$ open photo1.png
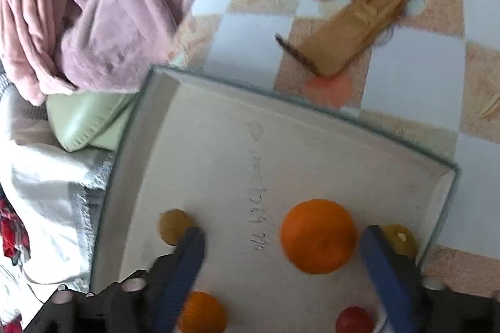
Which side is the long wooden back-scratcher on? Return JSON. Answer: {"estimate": "right"}
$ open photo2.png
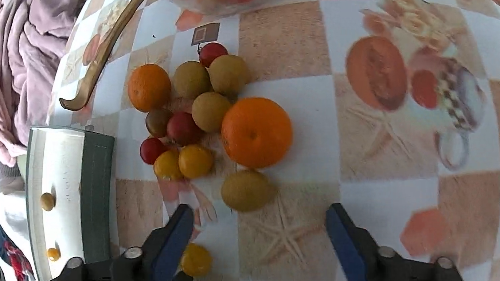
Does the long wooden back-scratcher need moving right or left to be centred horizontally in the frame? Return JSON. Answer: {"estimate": "right"}
